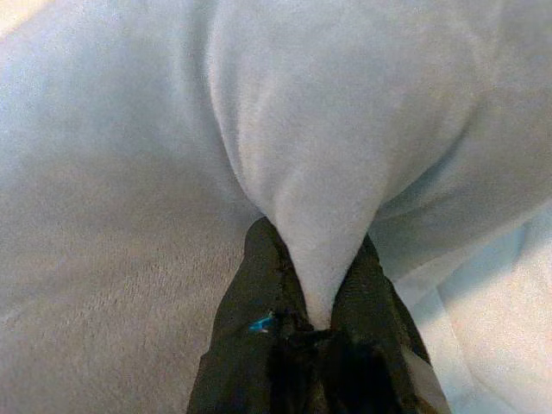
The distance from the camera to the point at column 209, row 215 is 102 millimeters.
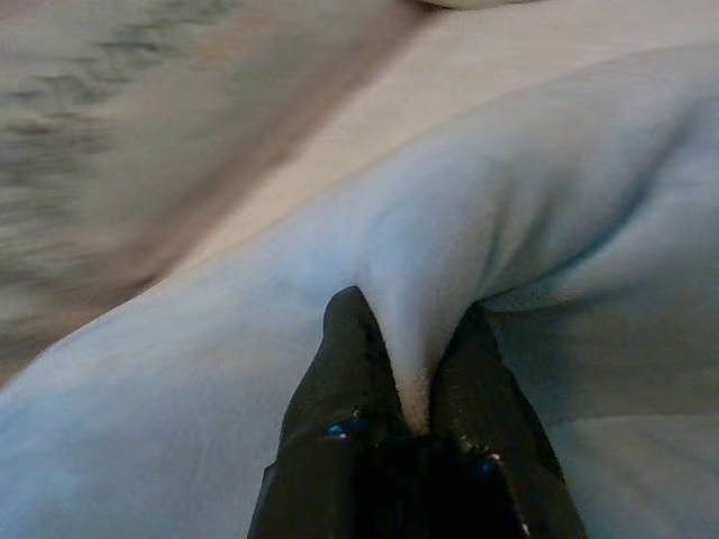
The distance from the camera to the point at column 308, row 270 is 107 millimeters.
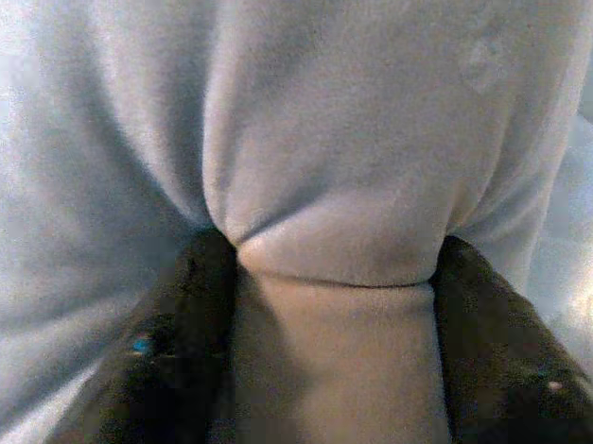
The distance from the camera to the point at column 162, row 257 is 91 millimeters.
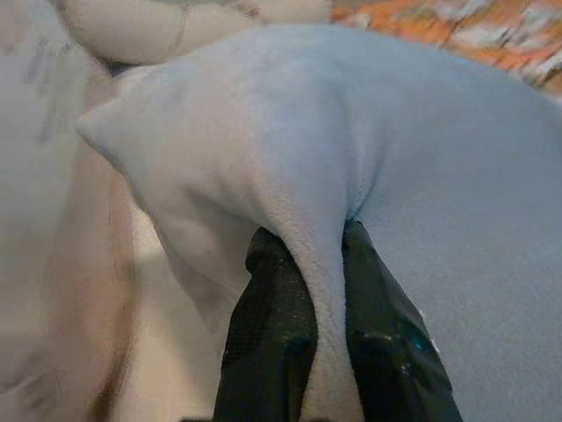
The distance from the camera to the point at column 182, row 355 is 323 millimeters.
